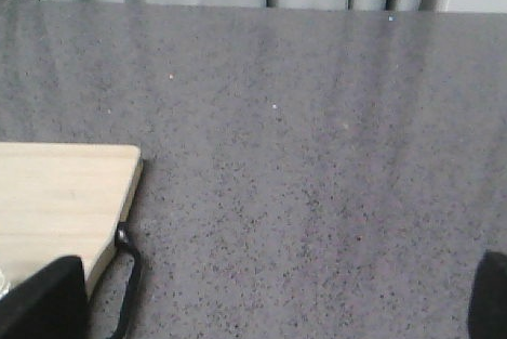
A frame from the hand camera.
Compared with the fingertips, the black loop handle near 124,243 sits off to the side by 10.4 centimetres left.
For the fingertips to be even with the black loop handle near 124,243, the arm must advance 20.6 centimetres.
